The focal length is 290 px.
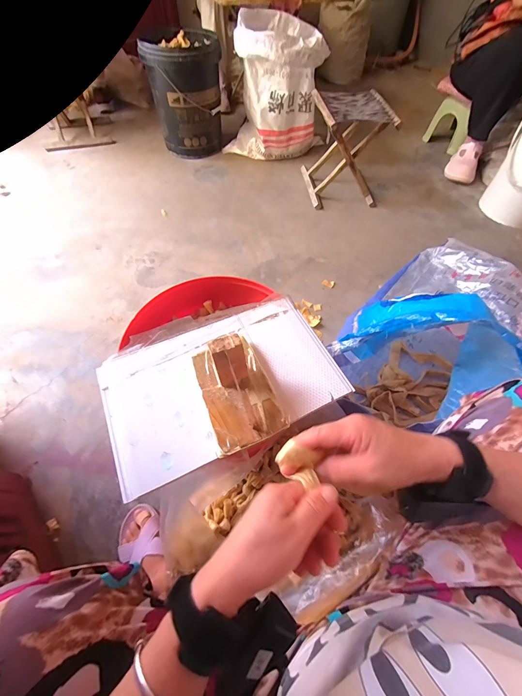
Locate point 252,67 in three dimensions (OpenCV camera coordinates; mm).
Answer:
(-35, -1098, 1139)

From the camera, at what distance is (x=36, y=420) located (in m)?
0.73

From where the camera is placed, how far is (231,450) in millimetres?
336

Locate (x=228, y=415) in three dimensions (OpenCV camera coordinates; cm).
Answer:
(-4.0, 8.3, 36.0)

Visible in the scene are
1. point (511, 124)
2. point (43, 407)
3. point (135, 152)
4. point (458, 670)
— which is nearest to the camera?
point (458, 670)

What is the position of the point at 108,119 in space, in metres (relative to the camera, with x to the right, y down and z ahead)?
(-0.806, -1.207, 1.539)

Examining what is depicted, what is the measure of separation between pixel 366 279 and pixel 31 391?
106.7cm

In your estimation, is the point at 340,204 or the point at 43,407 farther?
the point at 340,204

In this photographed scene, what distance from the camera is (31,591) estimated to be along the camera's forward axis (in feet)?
0.81

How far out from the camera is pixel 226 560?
8.67 inches

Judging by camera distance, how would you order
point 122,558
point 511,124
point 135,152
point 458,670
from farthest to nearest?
point 135,152 → point 511,124 → point 122,558 → point 458,670

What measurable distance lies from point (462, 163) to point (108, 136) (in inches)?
65.68

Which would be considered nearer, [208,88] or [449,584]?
[449,584]

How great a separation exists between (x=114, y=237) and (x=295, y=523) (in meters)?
1.17

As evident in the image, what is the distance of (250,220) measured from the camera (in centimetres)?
115.2

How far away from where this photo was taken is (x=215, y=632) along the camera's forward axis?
0.665 ft

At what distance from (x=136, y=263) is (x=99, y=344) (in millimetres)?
332

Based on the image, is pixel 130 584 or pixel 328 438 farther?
pixel 130 584

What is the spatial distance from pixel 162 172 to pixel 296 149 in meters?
0.62

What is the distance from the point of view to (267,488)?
252 mm

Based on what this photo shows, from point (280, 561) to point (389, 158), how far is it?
1.75 m

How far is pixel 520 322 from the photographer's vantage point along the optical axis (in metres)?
0.73

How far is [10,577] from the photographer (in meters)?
0.29
